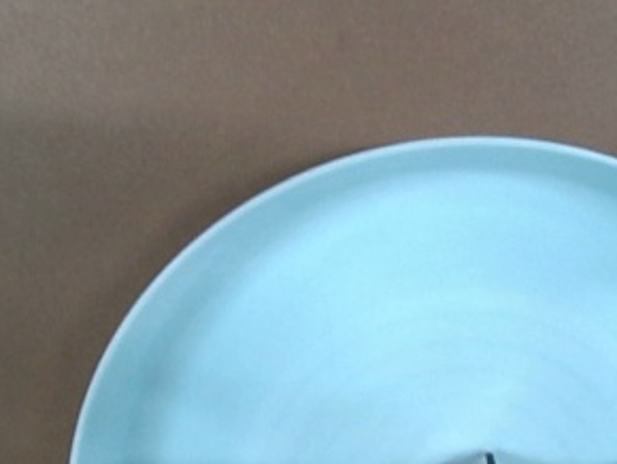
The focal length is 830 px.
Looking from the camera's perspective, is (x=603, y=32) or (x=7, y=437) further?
(x=7, y=437)

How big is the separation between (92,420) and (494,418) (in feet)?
0.31

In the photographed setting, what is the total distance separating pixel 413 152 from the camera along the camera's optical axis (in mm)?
169

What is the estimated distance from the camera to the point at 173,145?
193 millimetres

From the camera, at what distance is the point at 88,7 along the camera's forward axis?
189mm

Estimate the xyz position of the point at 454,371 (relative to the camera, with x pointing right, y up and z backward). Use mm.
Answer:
(35, -34, -194)

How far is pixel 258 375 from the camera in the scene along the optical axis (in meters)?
0.20

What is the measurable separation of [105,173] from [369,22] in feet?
0.22

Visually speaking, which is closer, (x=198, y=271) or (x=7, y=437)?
(x=198, y=271)

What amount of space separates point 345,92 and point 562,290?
0.07 m

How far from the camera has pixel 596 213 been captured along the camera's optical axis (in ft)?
0.59

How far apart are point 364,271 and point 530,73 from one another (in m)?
0.06

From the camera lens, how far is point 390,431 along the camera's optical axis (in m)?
0.20

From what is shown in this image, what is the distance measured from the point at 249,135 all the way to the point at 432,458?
0.293 ft

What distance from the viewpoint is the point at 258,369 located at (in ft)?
0.65

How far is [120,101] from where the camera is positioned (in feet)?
0.63

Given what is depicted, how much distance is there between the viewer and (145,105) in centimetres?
19.2

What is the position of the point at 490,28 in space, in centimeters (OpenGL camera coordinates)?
(4.0, 4.4, -18.3)

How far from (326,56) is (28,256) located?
8.4 centimetres

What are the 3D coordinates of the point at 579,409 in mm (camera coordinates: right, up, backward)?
(66, -43, -193)
